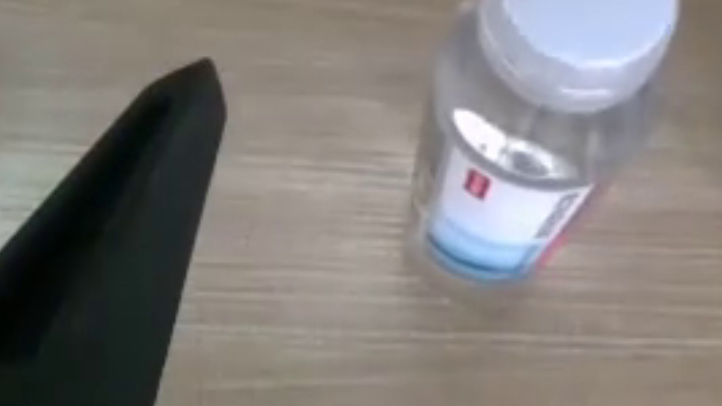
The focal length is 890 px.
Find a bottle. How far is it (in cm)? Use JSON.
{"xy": [555, 50], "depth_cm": 17.9}
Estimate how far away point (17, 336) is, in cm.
8.1
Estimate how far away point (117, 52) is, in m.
0.37
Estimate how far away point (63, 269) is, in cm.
8.7
